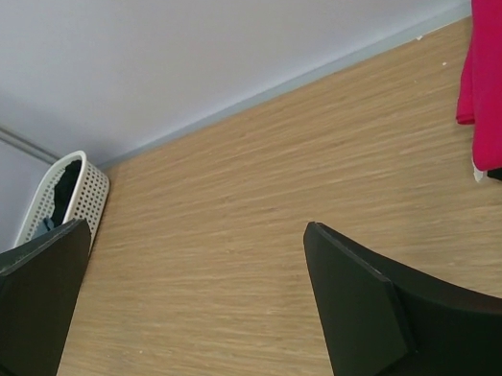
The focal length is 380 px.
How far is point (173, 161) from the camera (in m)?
0.707
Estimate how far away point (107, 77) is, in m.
0.661
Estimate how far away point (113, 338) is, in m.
0.604
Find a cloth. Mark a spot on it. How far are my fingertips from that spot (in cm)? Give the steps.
Where the fingertips would meet: at (194, 232), depth: about 14.9 cm
Cloth: at (63, 189), depth: about 86.0 cm
Ahead = object depth - fingertip depth = 86.0 - 14.9 = 71.1 cm
Right of the fingertips: about -31.2 cm
Down from the fingertips: about -1.2 cm
Total distance = sqrt(ahead^2 + right^2 + down^2) = sqrt(71.1^2 + (-31.2)^2 + (-1.2)^2) = 77.7 cm
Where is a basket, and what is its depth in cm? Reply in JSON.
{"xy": [87, 200], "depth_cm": 77.5}
